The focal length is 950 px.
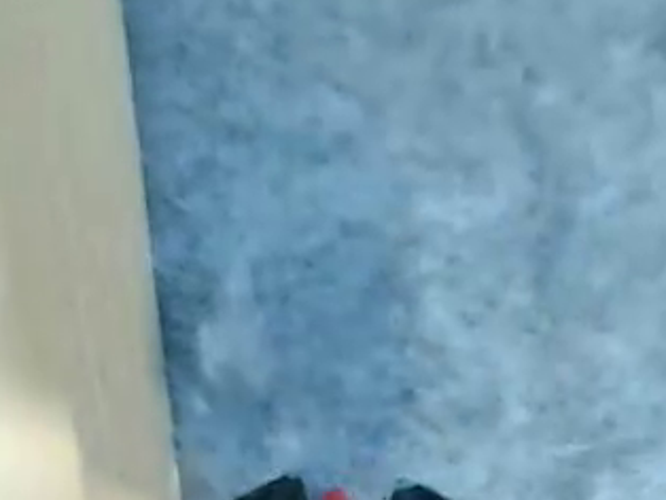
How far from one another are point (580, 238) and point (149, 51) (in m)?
0.054

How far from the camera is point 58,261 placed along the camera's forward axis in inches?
4.61

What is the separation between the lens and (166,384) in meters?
0.124

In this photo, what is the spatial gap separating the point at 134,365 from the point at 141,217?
21mm

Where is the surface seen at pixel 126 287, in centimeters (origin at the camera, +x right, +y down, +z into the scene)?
(-2.5, 0.5, 11.6)

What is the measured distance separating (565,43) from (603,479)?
2.27 inches

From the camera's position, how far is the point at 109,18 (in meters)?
0.102

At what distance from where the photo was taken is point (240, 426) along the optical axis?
125mm

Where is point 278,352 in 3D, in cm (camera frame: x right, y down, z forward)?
(-0.7, 1.3, 12.1)

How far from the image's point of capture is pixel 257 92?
0.110m

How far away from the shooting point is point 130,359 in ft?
0.393

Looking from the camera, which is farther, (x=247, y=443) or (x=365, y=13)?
(x=247, y=443)

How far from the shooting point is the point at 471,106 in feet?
0.356

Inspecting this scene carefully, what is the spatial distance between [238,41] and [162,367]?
0.042 meters

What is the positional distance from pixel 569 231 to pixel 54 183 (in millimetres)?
61

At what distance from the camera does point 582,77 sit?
107 mm

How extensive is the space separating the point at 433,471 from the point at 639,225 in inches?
1.66

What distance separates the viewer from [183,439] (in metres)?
0.127

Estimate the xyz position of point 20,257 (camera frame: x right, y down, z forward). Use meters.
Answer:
(-0.037, 0.001, 0.117)
